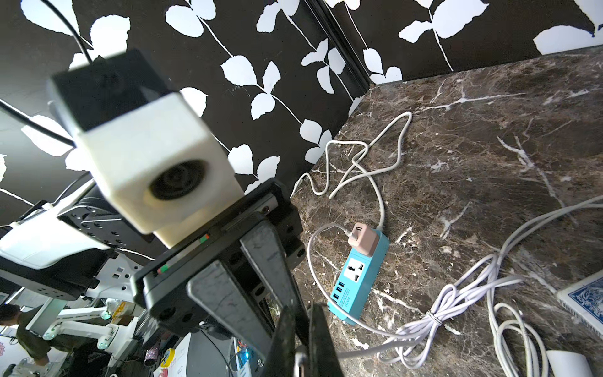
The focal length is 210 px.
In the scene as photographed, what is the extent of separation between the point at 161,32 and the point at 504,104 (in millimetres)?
767

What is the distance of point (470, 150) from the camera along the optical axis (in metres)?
0.380

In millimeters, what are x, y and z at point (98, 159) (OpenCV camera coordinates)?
(-55, -9, 58)

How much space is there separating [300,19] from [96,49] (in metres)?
0.536

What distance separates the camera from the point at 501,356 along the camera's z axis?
22.2cm

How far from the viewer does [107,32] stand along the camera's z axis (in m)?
0.491

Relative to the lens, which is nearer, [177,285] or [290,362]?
[290,362]

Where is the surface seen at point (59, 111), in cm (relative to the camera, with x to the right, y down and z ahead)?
(-6.8, -2.2, 6.0)

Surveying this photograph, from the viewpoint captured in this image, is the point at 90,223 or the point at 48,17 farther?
the point at 48,17

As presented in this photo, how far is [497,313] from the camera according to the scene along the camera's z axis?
252 mm

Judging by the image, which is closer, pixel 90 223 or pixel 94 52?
pixel 90 223

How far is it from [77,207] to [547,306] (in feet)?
1.570

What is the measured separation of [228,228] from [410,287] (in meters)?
0.322

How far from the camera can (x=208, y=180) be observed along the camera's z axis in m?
0.086

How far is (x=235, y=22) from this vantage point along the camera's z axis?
23.05 inches

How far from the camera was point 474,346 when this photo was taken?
9.87 inches

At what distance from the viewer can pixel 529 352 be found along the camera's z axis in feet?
0.690

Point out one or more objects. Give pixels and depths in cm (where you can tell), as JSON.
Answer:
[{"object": "teal power strip", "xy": [358, 277], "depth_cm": 36.7}, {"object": "white cable", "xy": [433, 316]}, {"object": "pink adapter", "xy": [362, 240], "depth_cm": 35.2}]
